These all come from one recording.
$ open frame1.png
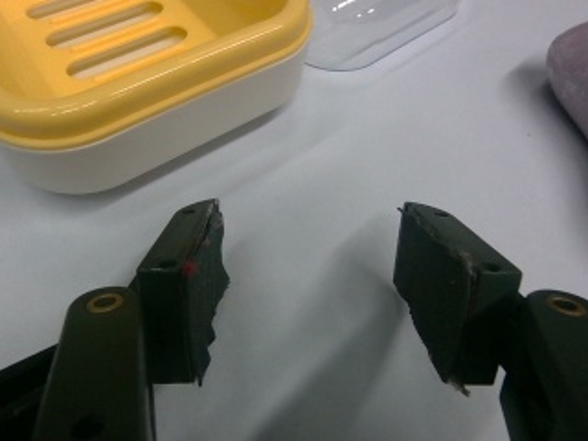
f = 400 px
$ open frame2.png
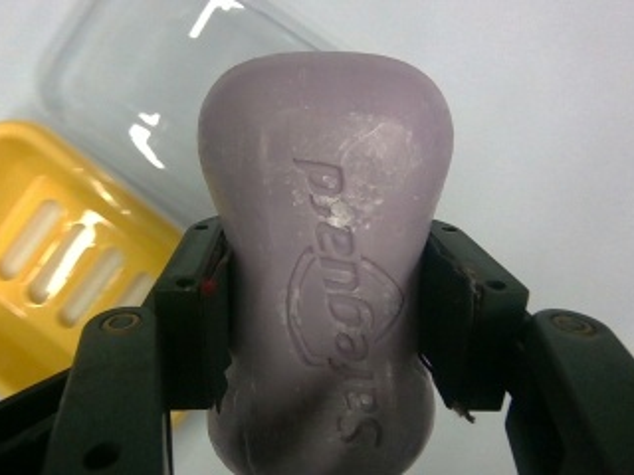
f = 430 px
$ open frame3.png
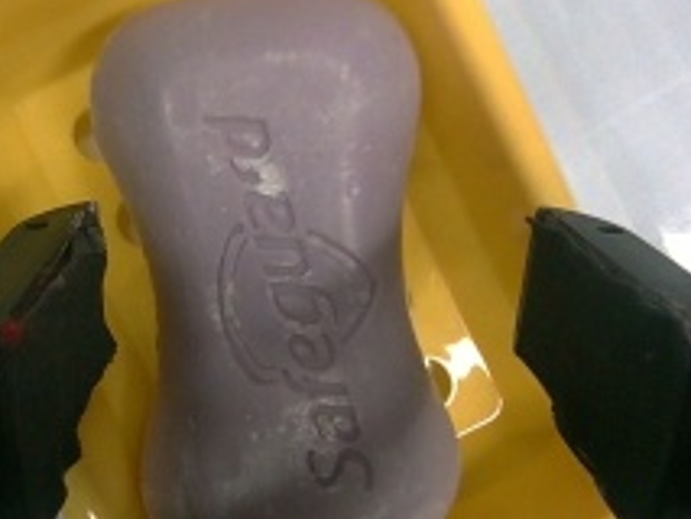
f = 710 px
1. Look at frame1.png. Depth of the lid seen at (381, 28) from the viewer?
16.8 centimetres.
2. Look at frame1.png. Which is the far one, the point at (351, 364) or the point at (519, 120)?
The point at (519, 120).
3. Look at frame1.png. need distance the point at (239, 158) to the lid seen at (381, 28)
9.1 centimetres.
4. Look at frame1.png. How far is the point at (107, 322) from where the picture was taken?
6.1 centimetres.
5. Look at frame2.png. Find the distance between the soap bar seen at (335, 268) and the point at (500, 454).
18.5 centimetres.
